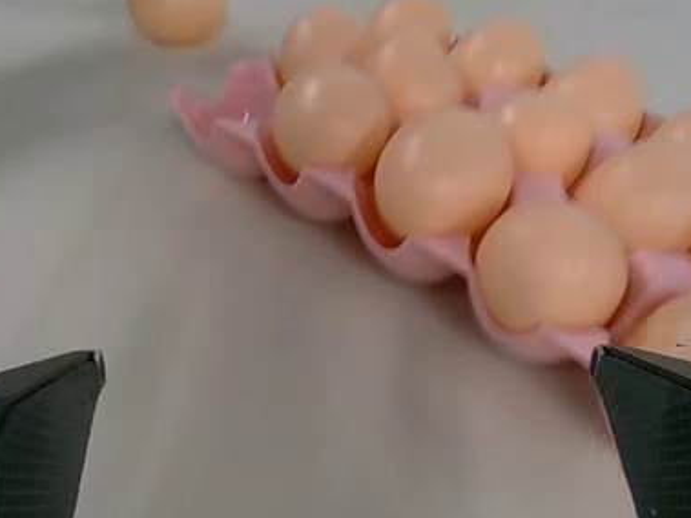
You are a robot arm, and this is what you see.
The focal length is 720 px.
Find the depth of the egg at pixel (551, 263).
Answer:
18.9 centimeters
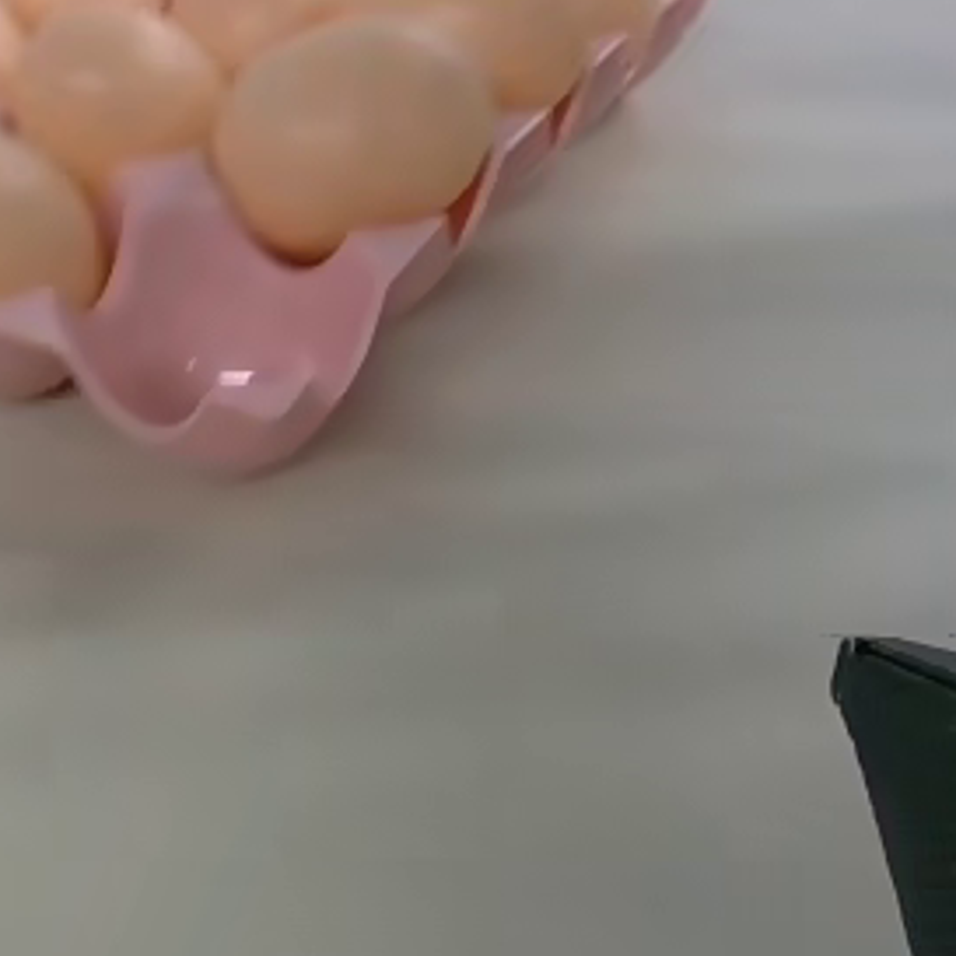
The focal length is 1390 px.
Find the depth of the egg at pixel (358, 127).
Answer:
21.1 centimeters
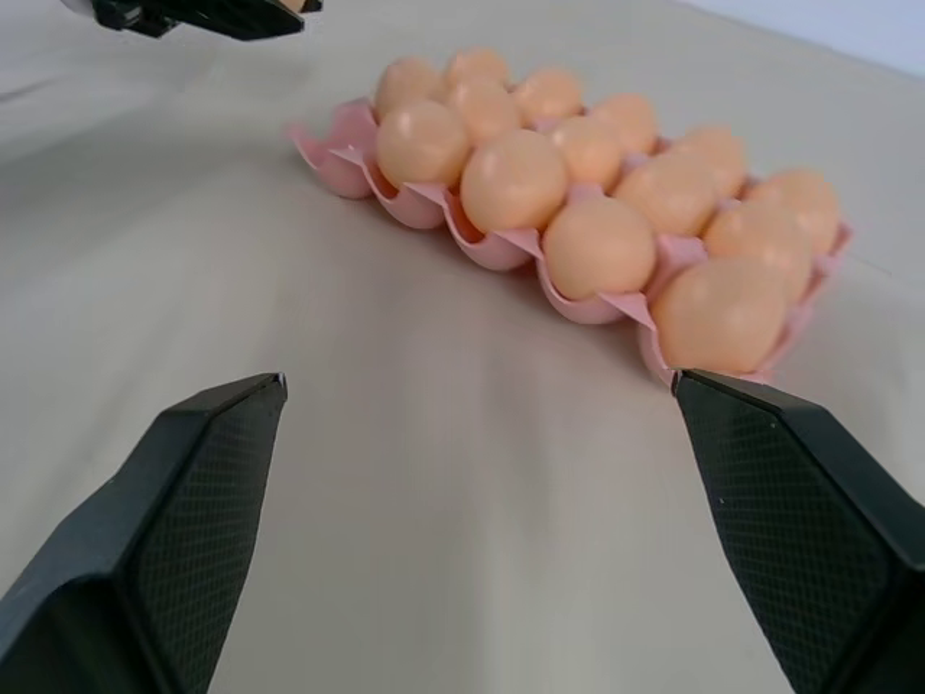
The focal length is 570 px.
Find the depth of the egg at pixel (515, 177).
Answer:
21.5 centimeters
